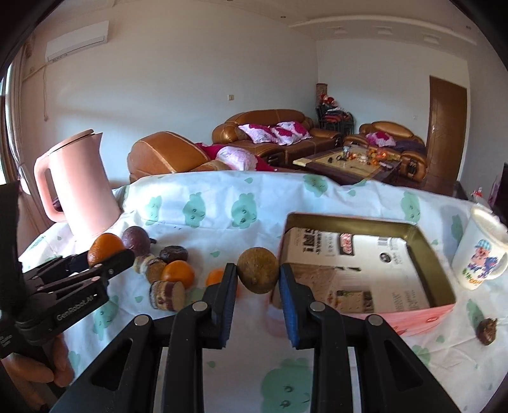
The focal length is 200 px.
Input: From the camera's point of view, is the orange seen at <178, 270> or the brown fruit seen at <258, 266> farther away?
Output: orange
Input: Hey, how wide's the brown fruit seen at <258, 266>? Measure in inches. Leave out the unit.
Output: 1.0
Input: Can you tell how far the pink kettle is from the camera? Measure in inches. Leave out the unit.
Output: 11.4
